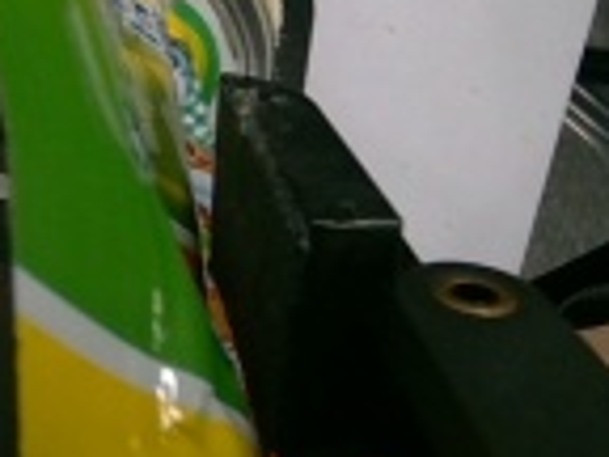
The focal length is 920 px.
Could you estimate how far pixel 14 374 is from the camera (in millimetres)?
65

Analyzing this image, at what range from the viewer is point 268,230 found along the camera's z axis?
0.285 ft

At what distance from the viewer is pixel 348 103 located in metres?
0.320

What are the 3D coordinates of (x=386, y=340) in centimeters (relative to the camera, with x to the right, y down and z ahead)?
(0.6, 0.9, 8.3)

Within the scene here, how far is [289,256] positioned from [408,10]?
0.919 feet

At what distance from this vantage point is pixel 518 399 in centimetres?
7.0

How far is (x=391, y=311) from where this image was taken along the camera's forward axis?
82mm

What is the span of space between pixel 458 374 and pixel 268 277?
2.1cm

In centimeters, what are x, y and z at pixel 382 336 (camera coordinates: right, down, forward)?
(0.6, 0.9, 8.4)

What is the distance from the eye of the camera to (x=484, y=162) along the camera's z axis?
13.80 inches

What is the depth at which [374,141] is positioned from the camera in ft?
1.058

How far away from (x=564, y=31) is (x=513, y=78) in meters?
0.040

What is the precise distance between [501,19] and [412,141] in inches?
2.99

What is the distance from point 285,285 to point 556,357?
0.071ft

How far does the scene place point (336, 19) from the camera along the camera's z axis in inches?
12.82

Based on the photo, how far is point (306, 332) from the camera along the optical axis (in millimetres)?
83

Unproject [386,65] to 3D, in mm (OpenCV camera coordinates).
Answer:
(27, -57, 335)
